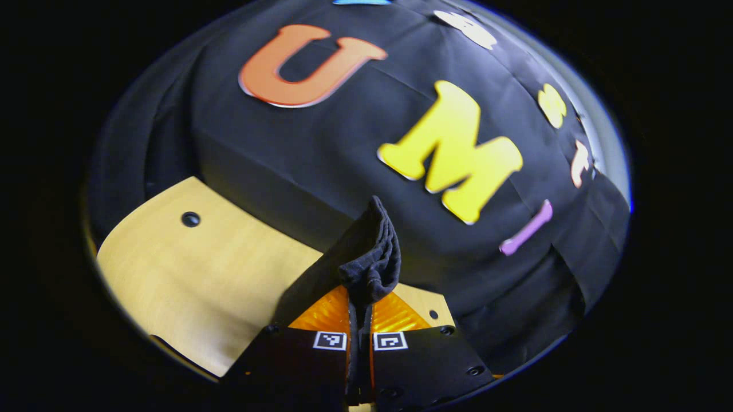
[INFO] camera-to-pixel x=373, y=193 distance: 42.6 cm
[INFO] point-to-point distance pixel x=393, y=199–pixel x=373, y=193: 5.4 cm
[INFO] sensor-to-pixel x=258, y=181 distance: 39.9 cm
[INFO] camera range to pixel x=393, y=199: 43.5 cm
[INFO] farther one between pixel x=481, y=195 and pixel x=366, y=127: pixel x=481, y=195
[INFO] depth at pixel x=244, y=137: 33.6 cm
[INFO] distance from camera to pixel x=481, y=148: 36.8 cm
